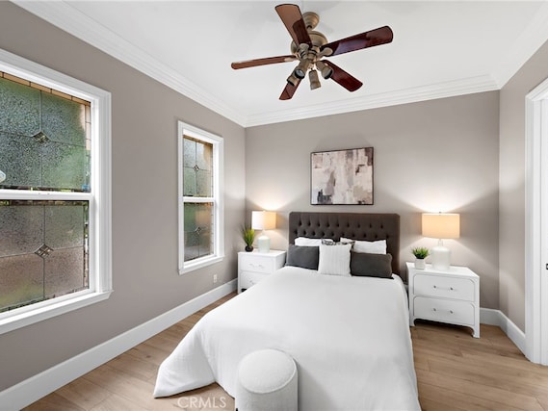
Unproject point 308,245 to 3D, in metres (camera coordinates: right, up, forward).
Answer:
(0.46, -0.53, 3.28)

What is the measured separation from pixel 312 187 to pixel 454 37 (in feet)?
7.24

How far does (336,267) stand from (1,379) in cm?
270

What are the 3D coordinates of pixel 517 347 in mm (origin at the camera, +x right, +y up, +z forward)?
(2294, -1339, 2285)

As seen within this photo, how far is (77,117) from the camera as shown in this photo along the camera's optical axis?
2.17 m

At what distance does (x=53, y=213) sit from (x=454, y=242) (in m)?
3.97

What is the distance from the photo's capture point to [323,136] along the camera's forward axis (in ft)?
12.0

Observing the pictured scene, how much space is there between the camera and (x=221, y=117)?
367 centimetres

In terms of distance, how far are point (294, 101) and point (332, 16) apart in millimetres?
1619

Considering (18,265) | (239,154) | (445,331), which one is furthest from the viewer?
(239,154)

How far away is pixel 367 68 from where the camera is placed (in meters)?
2.65

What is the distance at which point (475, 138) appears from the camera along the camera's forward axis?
9.34 feet

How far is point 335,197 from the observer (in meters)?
3.55

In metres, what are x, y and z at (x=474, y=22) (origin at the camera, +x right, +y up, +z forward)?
(1.59, 1.45, 1.94)

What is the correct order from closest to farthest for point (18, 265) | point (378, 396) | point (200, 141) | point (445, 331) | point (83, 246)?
point (378, 396) < point (18, 265) < point (83, 246) < point (445, 331) < point (200, 141)

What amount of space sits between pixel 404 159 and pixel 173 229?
9.67 feet

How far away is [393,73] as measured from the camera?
8.95ft

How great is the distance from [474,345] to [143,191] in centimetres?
357

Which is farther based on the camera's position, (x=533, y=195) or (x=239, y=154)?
(x=239, y=154)

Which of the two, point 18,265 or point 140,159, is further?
point 140,159

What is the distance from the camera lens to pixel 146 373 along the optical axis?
2086 millimetres

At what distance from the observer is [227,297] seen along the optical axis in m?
3.69

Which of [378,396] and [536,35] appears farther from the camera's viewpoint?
[536,35]
